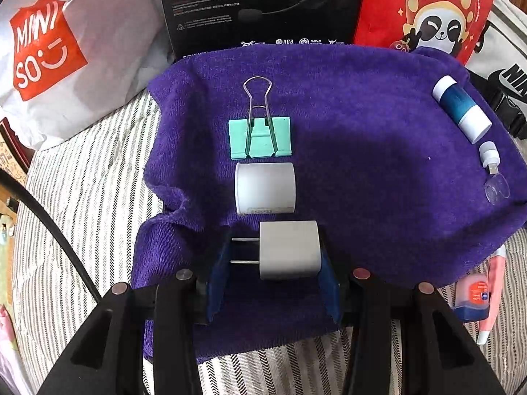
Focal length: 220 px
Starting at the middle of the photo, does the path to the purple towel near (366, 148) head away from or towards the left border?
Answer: away from
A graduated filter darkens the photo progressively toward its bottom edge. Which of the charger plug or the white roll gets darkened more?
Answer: the charger plug
